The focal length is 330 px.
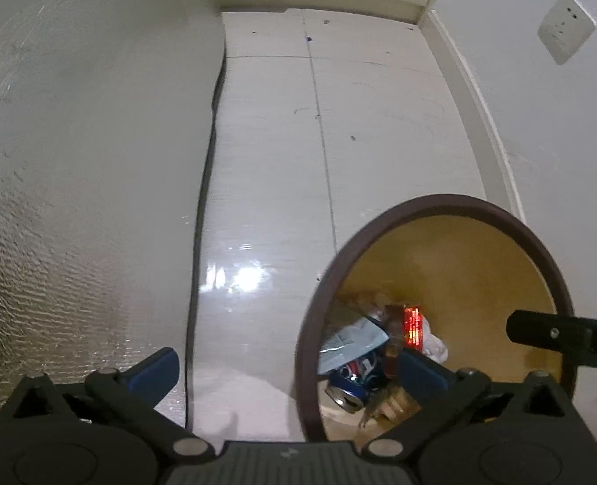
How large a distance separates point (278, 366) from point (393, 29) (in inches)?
30.68

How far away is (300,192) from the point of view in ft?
1.616

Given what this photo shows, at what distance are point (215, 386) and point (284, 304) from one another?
0.145 m

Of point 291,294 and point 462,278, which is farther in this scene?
point 291,294

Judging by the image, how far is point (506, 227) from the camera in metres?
0.224

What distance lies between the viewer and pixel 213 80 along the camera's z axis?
18.47 inches

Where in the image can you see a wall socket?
(565,32)

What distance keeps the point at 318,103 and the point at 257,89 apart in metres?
0.111

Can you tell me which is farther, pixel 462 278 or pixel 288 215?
pixel 288 215

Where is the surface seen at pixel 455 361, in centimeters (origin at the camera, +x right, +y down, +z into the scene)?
(19.0, 13.8, 34.4)

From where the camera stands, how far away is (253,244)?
18.12 inches

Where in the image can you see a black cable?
[198, 225]

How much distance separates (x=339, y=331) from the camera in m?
0.374

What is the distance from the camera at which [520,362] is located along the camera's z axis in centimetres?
25.5

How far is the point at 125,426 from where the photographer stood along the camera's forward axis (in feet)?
0.210

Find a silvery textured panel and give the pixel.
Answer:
(23,216)

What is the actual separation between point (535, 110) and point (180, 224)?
54.9 cm

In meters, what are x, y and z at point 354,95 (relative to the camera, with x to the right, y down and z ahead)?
(0.104, -0.276, 0.570)

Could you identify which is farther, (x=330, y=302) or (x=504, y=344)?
(x=504, y=344)

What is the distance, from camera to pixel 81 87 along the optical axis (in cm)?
13.9

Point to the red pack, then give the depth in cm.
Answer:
[413, 327], 34.2 cm
